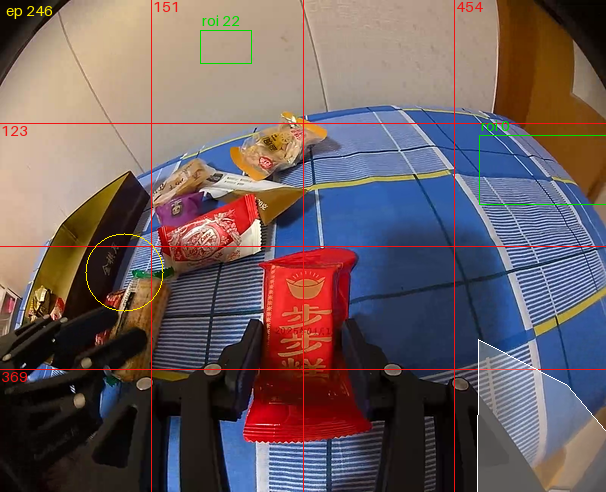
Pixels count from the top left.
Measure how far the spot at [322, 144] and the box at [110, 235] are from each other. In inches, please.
Around 10.5 inches

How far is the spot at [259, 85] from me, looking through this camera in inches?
Around 11.1 inches

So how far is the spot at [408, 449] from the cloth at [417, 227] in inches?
Around 5.7 inches

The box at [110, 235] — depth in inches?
Around 7.9 inches

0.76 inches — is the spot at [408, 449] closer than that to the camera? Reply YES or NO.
NO

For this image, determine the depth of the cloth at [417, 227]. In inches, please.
Around 6.0 inches

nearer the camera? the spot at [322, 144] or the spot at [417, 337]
The spot at [417, 337]

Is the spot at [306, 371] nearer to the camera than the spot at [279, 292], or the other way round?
The spot at [306, 371]

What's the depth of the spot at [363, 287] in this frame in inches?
Around 5.4 inches

